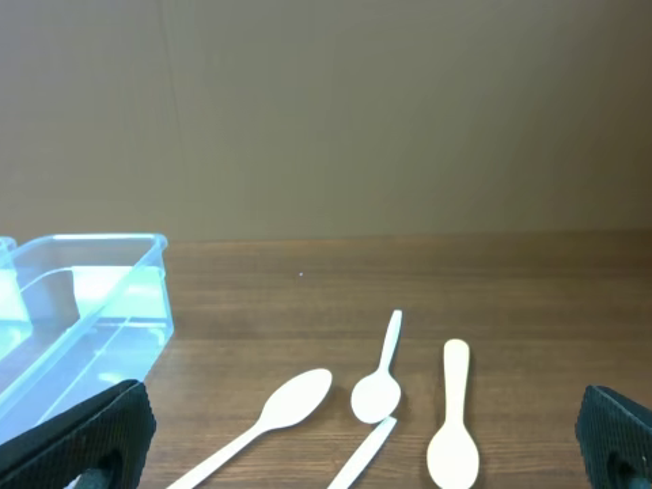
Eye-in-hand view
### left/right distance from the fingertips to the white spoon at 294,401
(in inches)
left by 2.2 inches

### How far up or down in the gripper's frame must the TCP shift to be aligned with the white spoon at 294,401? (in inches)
down by 7.3 inches

